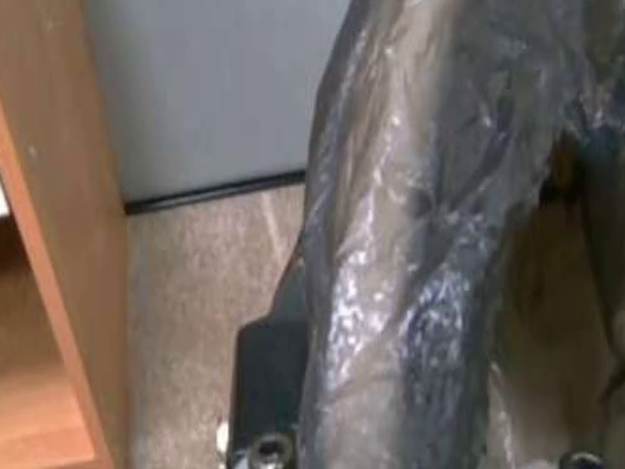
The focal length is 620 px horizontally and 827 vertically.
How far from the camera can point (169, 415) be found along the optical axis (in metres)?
0.595

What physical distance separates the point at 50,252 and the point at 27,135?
0.187 ft

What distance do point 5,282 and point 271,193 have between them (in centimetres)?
32.4

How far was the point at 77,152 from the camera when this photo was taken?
497 mm

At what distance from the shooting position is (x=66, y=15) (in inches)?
20.43

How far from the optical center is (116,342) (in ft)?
1.896

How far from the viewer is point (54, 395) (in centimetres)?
54.3

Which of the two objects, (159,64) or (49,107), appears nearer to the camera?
(49,107)

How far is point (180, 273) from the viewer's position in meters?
0.706

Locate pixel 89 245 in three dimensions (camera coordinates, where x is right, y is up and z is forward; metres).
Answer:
(-0.187, -0.007, 0.506)

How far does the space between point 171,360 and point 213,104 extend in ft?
0.736

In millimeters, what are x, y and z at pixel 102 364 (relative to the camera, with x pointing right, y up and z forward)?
(-177, -82, 505)

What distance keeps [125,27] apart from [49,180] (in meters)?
0.270

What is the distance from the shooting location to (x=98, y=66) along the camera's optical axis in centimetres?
64.2

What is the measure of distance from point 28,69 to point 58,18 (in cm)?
12.1

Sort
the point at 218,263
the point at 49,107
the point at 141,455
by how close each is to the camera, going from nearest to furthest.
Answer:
the point at 49,107
the point at 141,455
the point at 218,263

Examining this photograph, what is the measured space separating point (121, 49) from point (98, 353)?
26.7 centimetres

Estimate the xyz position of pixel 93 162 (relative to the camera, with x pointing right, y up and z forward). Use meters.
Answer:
(-0.202, 0.049, 0.559)

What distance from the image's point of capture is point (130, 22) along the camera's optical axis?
629 mm

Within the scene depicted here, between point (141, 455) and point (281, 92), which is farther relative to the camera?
point (281, 92)

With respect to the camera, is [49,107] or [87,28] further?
[87,28]

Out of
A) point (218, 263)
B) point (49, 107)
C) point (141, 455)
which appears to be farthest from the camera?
point (218, 263)

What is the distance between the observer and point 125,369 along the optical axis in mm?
607
